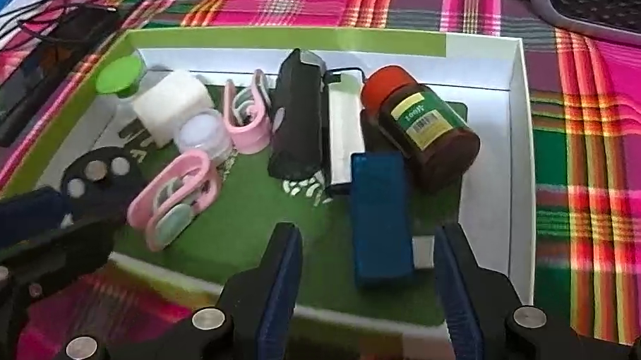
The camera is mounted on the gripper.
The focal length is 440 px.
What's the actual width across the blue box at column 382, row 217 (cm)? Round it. Roughly 2 centimeters.
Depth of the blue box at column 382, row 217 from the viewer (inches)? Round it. 6 inches.
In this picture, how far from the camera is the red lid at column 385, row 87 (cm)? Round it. 19 centimeters, roughly.
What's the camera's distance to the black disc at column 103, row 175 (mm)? The camera is 182 millimeters from the black disc at column 103, row 175.
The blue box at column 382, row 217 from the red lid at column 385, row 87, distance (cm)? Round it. roughly 6 centimeters
